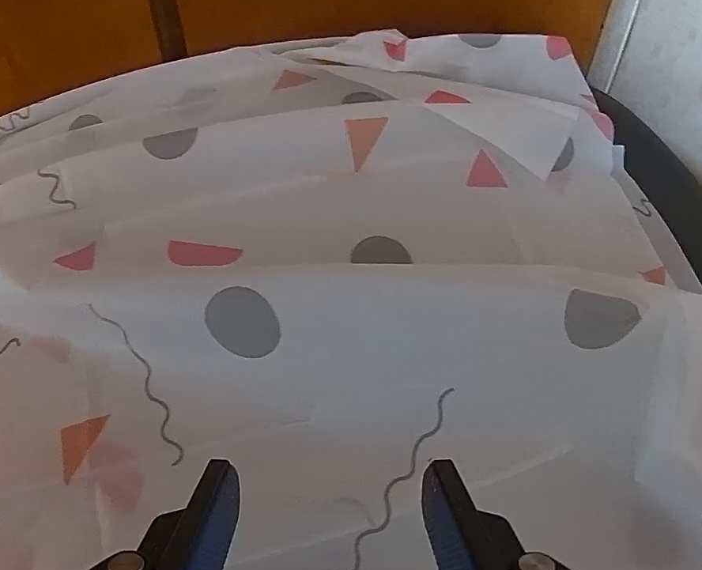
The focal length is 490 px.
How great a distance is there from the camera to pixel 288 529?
163 millimetres

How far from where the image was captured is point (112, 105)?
0.306m

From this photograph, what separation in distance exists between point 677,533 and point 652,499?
22mm

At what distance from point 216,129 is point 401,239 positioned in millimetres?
115

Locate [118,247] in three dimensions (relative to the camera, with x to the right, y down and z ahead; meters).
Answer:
(-0.119, -0.021, 0.231)

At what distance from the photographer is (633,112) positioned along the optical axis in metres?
0.391

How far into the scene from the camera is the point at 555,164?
0.268 metres

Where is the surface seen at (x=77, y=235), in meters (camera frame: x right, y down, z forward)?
(-0.146, -0.030, 0.232)

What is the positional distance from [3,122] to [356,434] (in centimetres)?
34.2

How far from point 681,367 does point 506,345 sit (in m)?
0.071

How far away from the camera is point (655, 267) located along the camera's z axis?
25.0cm

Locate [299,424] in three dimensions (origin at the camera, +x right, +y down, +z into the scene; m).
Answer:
(-0.020, 0.055, 0.186)

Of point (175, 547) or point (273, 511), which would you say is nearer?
point (175, 547)

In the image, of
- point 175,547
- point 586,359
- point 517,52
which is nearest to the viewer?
point 175,547

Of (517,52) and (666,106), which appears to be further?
(666,106)

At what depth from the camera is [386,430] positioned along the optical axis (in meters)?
0.184

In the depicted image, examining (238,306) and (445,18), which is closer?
(238,306)

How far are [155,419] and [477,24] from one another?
380mm

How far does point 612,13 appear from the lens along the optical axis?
37.2 centimetres

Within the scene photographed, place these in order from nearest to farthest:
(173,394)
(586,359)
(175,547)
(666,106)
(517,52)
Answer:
(175,547) < (586,359) < (173,394) < (517,52) < (666,106)

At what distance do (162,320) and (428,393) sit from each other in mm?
112

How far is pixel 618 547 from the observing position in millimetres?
157

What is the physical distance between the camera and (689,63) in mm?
309
